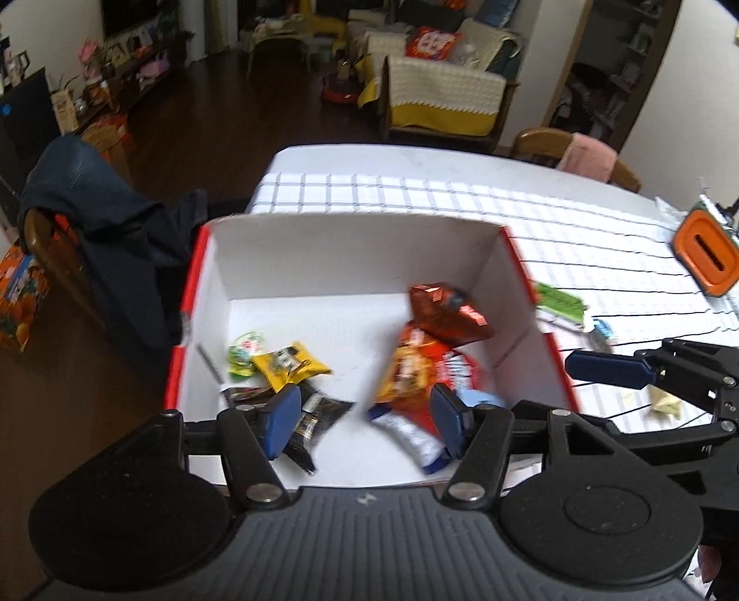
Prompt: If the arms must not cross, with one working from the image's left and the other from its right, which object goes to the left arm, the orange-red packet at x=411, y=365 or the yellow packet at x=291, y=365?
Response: The yellow packet.

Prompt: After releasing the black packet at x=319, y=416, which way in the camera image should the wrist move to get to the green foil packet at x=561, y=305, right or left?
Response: Right.

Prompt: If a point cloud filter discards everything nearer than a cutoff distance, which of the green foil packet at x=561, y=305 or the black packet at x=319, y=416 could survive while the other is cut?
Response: The green foil packet.

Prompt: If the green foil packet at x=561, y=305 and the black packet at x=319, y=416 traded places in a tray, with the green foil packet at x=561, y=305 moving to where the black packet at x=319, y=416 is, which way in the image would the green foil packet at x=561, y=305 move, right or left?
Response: Left.

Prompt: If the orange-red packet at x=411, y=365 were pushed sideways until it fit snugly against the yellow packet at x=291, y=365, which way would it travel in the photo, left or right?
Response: Left.

